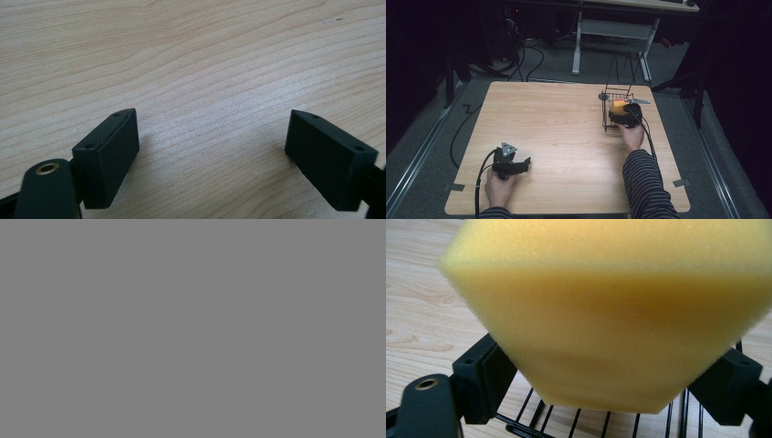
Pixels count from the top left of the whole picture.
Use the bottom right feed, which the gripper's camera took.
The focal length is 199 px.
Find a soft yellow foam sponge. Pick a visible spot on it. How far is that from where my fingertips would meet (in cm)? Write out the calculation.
Where the fingertips would meet: pixel (594, 339), depth ≈ 11.2 cm
Soft yellow foam sponge: pixel (613, 318), depth ≈ 4.2 cm
Forward = object depth - fingertip depth = 4.2 - 11.2 = -7.0 cm
Right of the fingertips ≈ -0.1 cm
Down from the fingertips ≈ -0.9 cm
Distance = √(forward² + right² + down²) = √((-7.0)² + (-0.1)² + (-0.9)²) = 7.1 cm
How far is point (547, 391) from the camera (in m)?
0.09
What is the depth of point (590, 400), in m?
0.09
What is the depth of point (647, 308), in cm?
3.8
